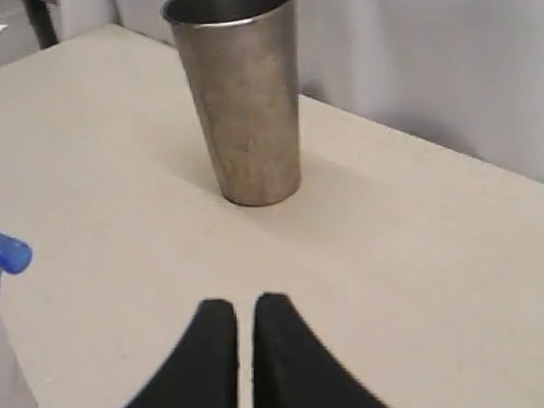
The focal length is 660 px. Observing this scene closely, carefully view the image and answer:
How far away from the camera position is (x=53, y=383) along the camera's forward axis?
1.235 ft

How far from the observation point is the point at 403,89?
0.557 metres

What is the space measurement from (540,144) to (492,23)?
0.303 ft

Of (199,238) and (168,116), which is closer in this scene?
(199,238)

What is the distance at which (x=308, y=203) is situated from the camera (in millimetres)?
499

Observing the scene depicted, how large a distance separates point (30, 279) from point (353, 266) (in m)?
0.222

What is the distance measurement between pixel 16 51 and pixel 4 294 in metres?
3.238

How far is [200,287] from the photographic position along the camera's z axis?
16.91 inches

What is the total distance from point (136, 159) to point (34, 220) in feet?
0.346

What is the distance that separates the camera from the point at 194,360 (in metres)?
0.090

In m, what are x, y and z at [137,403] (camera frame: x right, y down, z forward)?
(-0.016, 0.024, 0.079)

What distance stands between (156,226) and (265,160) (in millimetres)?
97

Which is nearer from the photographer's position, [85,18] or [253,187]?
[253,187]

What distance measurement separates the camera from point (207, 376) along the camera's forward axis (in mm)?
86

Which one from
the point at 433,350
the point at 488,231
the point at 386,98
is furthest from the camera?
the point at 386,98

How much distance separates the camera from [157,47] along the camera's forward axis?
781 mm

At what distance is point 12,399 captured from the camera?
0.728ft

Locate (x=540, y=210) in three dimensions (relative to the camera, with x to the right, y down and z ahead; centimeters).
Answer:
(18.5, 0.4, 48.0)

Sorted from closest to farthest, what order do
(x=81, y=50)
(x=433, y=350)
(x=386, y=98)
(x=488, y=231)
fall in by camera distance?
(x=433, y=350) < (x=488, y=231) < (x=386, y=98) < (x=81, y=50)

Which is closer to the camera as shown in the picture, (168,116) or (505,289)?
(505,289)

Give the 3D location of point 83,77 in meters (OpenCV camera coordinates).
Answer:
(-0.212, -0.143, 0.731)

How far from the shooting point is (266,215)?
48.8 cm

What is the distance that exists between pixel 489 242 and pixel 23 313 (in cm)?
31.1
